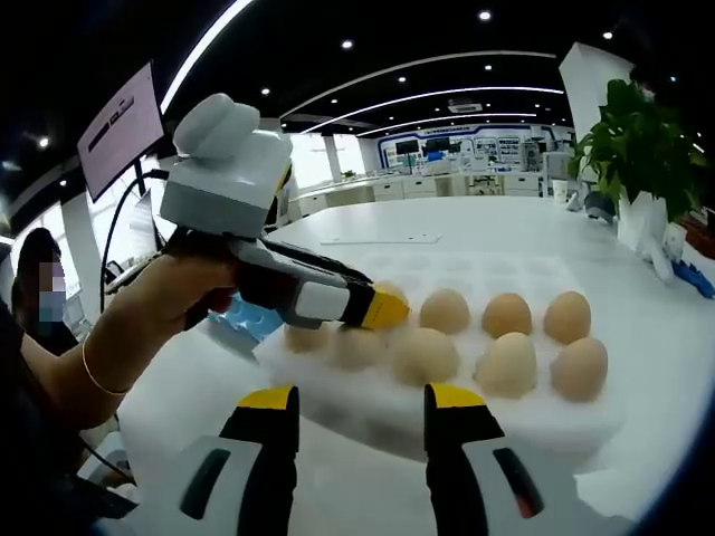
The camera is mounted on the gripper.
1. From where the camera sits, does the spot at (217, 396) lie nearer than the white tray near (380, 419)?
nope
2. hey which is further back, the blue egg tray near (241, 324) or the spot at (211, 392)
The blue egg tray near (241, 324), by depth.
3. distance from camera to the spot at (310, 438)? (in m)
About 0.139 metres from the camera.
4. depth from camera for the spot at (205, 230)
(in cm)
Approximately 10.3 centimetres.
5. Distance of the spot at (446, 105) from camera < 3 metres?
nope
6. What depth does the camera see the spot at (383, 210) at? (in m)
The camera is 0.886 metres from the spot at (383, 210).
